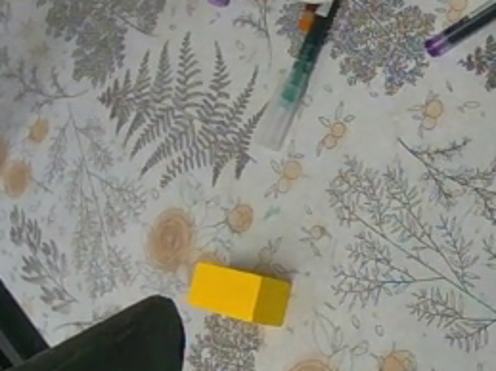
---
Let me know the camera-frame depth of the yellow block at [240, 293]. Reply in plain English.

It's 450 mm away.

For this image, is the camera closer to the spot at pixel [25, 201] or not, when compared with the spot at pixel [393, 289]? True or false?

false

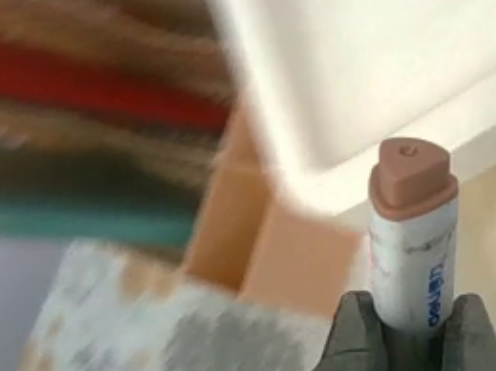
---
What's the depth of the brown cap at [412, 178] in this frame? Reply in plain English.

Somewhere near 107 mm.

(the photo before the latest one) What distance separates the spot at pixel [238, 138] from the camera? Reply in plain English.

Roughly 515 mm.

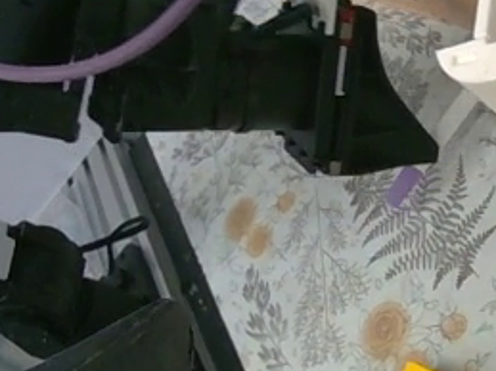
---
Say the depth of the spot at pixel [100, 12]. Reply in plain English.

Roughly 405 mm.

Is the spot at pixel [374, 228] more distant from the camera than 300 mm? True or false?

true

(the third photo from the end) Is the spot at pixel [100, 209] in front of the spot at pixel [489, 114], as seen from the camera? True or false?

false

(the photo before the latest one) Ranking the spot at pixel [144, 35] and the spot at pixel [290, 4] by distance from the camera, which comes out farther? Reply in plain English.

The spot at pixel [144, 35], it's more distant.

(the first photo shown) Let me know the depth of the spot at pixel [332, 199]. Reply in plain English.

Depth: 457 mm.

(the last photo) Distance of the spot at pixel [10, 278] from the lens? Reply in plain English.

Somewhere near 652 mm.

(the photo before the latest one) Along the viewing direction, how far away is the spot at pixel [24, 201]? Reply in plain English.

About 526 mm from the camera.

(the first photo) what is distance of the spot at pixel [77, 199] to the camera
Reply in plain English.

That's 603 mm.

